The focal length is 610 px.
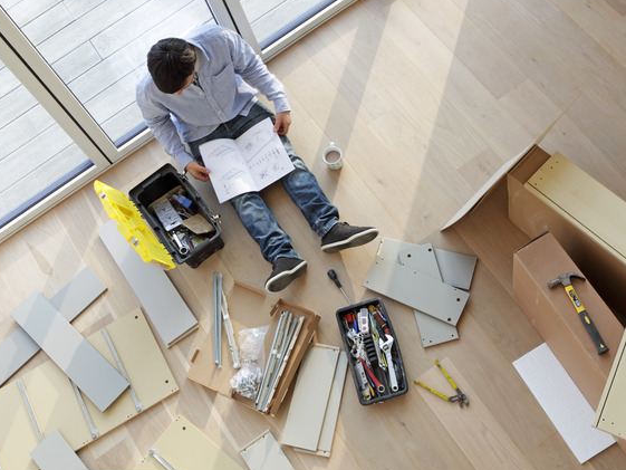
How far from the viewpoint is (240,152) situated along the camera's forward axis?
2547 millimetres

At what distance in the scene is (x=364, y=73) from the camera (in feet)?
9.07

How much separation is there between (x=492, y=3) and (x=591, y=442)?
190 cm

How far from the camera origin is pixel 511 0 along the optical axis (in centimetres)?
278

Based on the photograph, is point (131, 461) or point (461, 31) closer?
point (131, 461)

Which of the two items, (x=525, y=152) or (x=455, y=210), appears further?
(x=455, y=210)

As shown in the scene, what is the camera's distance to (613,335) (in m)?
1.85

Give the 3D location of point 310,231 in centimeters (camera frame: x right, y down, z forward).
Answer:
(-1, -1, 255)

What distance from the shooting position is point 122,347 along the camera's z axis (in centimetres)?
246

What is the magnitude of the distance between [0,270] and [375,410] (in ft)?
5.71

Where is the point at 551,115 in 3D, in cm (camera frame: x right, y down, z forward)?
(99, -50, 255)

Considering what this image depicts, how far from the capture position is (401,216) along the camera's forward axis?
8.19ft

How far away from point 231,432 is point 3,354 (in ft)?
3.38

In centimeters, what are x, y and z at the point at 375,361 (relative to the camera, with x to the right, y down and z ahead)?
(23, 47, 225)

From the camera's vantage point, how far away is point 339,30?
9.40 feet

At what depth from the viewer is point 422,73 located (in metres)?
2.71

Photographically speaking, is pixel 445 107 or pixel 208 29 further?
pixel 445 107

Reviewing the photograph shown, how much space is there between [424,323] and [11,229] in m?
1.85

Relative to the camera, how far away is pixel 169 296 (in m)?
2.49

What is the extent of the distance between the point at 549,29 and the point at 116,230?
2.09m

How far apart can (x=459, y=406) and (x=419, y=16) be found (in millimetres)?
1743
